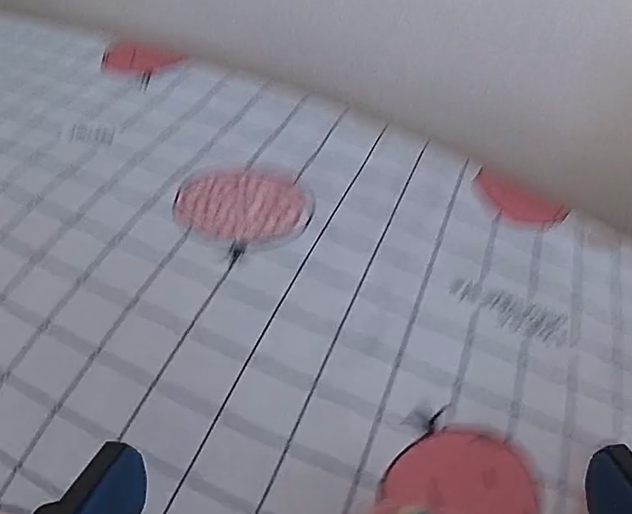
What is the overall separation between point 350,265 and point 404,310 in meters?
0.035

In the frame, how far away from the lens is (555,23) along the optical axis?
30.6cm

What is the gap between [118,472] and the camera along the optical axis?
0.297 feet

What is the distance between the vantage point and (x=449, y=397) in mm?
213

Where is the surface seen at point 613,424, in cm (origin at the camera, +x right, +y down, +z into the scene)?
(14.4, 8.0, 21.5)

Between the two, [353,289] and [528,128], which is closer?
[353,289]

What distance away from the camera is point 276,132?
32.2 centimetres

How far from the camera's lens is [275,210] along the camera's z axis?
274 millimetres

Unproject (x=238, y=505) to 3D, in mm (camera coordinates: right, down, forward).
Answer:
(-29, 87, 169)

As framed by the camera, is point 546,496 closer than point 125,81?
Yes

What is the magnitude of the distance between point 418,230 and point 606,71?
0.188 metres

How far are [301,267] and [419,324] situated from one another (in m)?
0.062

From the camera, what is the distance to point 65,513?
0.074 metres

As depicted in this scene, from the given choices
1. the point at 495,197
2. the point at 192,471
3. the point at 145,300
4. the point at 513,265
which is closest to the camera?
the point at 192,471

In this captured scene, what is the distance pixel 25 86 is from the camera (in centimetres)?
32.3

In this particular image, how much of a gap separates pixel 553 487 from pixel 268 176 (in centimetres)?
21.6

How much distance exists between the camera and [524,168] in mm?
382

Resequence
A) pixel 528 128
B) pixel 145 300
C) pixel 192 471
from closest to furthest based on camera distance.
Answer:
pixel 192 471 < pixel 145 300 < pixel 528 128

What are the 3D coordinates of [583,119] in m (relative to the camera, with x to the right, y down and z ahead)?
(0.192, -0.104, 0.338)

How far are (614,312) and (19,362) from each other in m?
0.308

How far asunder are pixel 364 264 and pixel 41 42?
335 mm

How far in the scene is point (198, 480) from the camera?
0.172 meters

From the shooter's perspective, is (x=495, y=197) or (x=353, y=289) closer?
(x=353, y=289)
